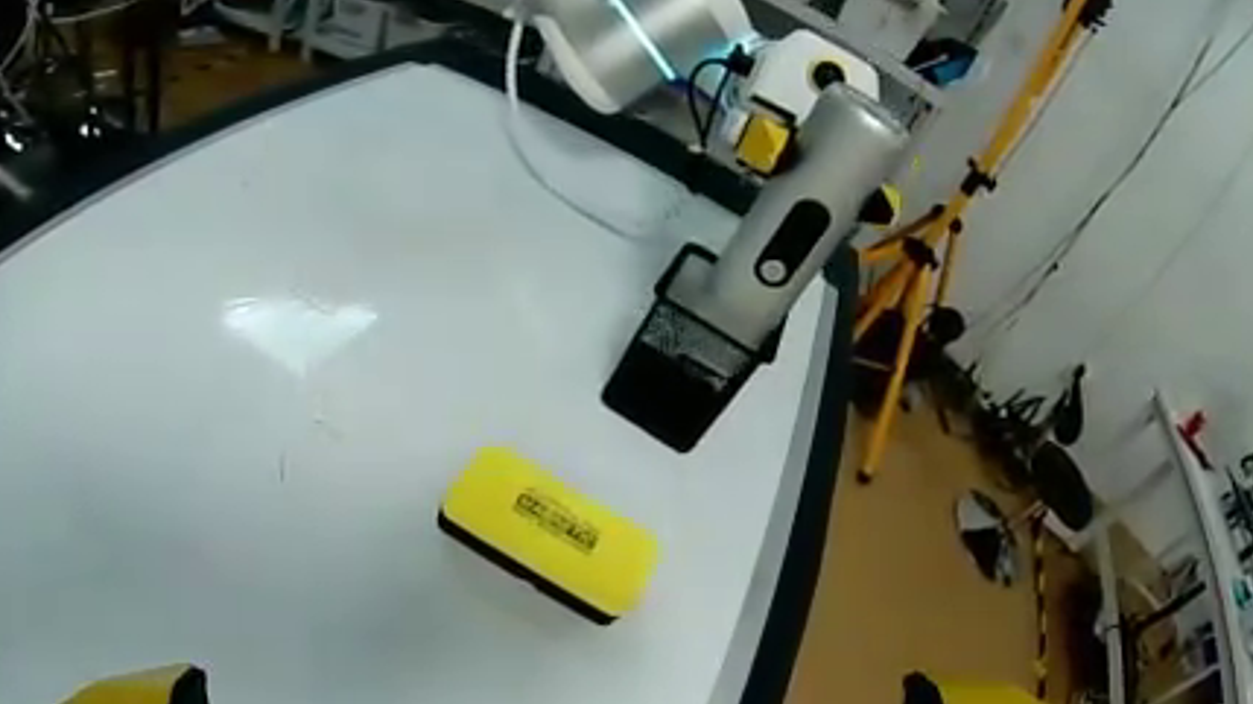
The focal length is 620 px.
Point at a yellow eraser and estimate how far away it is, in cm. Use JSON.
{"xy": [556, 538], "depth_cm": 30.1}
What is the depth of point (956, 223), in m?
1.626
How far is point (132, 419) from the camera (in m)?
0.289
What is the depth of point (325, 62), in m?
2.253
